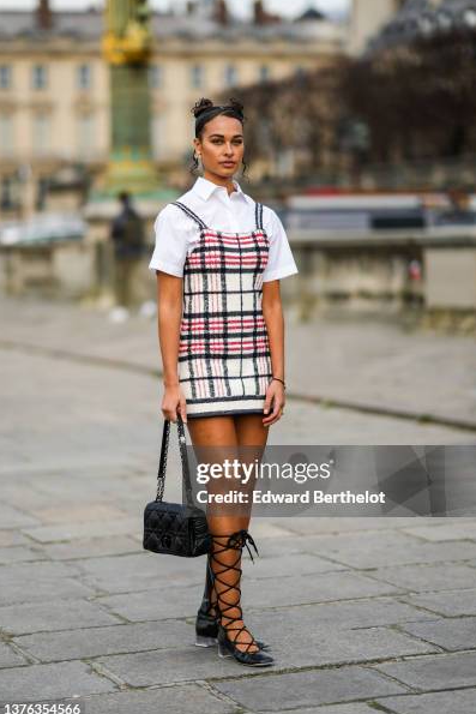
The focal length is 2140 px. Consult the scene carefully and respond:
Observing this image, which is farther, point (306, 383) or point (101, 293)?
point (101, 293)

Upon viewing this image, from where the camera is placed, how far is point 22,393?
61.3 ft

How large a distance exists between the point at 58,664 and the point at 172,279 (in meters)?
1.25

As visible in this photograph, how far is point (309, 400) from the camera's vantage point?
670 inches

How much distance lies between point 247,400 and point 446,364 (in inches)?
508

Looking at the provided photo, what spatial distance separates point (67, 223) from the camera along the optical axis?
187 feet

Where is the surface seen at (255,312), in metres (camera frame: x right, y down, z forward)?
(0.06, -0.14, 6.74)

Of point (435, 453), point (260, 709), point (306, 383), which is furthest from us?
point (306, 383)

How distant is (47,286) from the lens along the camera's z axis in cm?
3663

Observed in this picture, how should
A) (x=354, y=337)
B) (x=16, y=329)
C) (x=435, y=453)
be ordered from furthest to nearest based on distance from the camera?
1. (x=16, y=329)
2. (x=354, y=337)
3. (x=435, y=453)

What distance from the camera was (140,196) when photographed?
113ft

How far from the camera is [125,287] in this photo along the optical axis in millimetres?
31255

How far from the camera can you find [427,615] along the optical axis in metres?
7.51

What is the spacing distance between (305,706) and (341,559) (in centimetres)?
288

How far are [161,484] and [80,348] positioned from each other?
1774 cm

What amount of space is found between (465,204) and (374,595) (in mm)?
35814

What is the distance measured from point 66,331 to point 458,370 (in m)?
9.88

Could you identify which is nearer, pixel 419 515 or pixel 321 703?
pixel 321 703

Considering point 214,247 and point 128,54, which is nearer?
point 214,247

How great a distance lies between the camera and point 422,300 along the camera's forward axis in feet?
78.4

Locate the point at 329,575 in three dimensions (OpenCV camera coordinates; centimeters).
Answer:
(36, 86, 849)

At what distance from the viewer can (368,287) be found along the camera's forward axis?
83.0 feet

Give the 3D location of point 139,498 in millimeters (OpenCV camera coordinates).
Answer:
(-508, 731, 11079)
